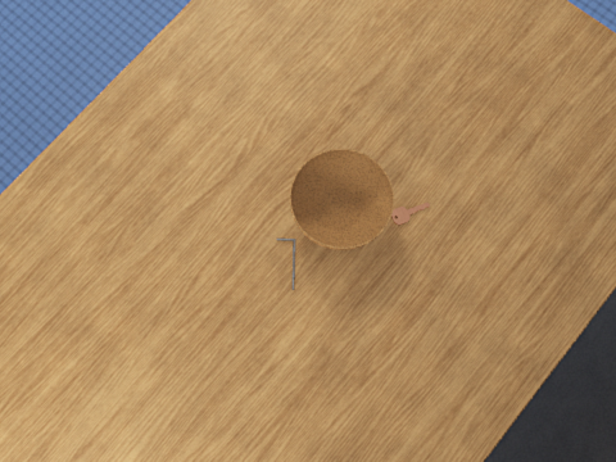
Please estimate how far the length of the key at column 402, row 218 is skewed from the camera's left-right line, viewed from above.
approximately 22 deg
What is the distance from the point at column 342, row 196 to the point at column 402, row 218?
approximately 8 cm
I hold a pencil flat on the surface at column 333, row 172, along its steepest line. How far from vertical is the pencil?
approximately 47 deg
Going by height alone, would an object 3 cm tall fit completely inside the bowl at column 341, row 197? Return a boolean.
true
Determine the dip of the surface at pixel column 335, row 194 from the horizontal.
approximately 1 deg
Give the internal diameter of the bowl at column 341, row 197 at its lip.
approximately 13 cm
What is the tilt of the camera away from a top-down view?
approximately 14 deg
